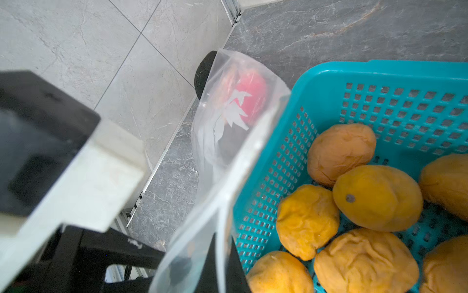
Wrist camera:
Operator: Should a centred tool travel away from or towards the right side of the frame to grab the wrinkled potato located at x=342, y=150?
Robot: Towards
Operator: Annotating this image, I draw a line starting at the gripper and ending at the wrinkled potato. Does it head right or left?
Robot: Right
